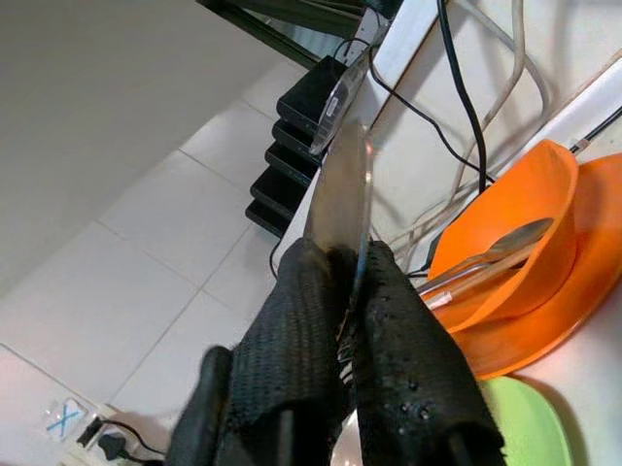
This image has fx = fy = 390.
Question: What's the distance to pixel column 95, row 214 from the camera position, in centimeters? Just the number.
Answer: 87

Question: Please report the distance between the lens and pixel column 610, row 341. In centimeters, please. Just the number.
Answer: 24

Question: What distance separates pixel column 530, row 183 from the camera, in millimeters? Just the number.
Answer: 350

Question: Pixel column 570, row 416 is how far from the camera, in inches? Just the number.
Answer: 9

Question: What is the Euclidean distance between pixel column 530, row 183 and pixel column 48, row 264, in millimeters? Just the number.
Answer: 886

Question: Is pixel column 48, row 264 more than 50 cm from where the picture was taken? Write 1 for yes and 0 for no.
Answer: 1

